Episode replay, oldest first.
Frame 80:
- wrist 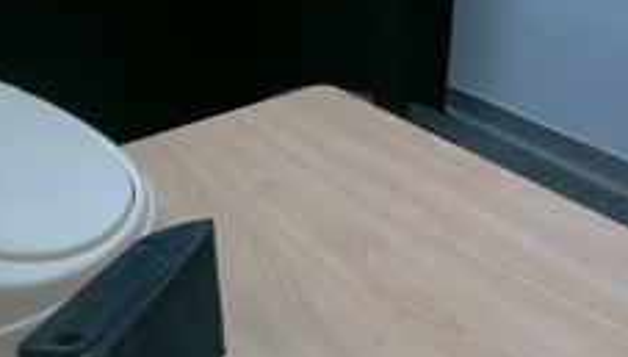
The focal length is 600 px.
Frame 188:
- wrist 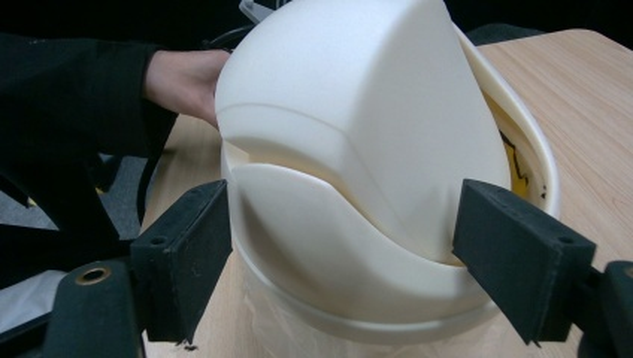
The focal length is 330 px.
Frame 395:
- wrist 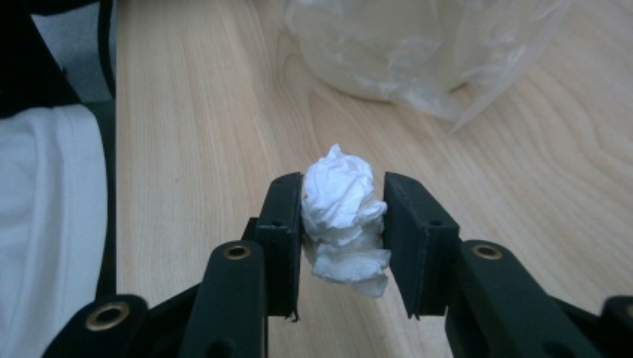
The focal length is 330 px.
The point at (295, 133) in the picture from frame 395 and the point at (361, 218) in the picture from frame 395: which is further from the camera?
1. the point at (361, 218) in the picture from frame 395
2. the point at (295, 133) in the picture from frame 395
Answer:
2.
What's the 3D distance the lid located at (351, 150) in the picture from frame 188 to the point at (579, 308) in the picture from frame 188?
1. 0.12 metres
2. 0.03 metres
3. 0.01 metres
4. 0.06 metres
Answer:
4.
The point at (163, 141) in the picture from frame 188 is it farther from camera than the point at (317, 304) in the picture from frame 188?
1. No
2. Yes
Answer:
2.
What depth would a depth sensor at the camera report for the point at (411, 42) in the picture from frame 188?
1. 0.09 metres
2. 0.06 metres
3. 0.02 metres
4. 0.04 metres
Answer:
1.
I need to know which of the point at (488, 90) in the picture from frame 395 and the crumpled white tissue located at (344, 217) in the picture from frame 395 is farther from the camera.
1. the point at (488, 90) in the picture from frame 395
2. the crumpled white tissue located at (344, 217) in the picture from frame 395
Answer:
1.
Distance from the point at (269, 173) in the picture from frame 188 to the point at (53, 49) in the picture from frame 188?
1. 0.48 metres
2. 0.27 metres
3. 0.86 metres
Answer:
2.
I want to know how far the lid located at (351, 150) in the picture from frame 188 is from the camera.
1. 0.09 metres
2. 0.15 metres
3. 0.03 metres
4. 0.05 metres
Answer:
1.
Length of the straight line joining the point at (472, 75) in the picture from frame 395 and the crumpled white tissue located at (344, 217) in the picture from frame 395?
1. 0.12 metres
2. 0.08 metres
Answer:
1.
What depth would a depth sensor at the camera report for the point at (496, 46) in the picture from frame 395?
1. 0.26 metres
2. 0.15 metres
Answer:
2.
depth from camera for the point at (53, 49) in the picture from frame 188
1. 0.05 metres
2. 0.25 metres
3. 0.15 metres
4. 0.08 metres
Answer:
2.
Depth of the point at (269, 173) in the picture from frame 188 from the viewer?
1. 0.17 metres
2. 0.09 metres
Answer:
2.
